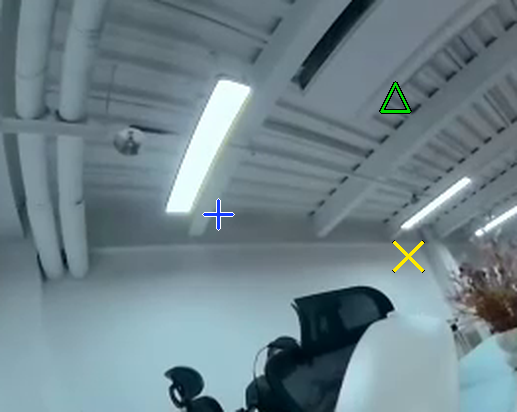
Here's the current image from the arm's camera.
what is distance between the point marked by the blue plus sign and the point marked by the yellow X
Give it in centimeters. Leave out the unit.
283
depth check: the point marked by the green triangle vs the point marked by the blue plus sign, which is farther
point marked by the blue plus sign
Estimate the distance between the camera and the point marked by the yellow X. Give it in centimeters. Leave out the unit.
416
